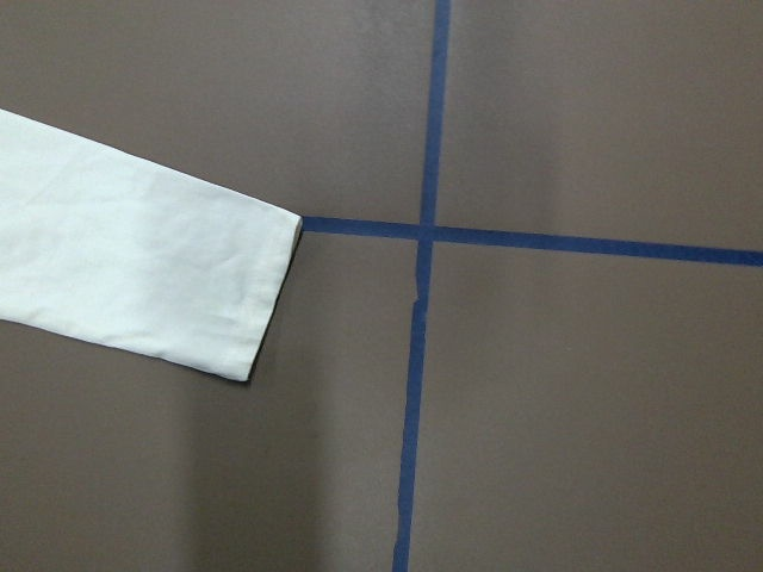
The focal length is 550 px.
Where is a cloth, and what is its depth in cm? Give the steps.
Pixel: (134, 255)
Edge pixels: (91, 341), (152, 163)
Span in pixels = √((152 - 91)² + (341 - 163)²) = 188 px
Actual span ≈ 12.4 cm
Distance from the camera = focal length · actual span / span in pixels = 550 · 12.4 / 188 = 36.3 cm
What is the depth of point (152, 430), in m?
0.36
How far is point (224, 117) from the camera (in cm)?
36.4
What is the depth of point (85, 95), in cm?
36.5
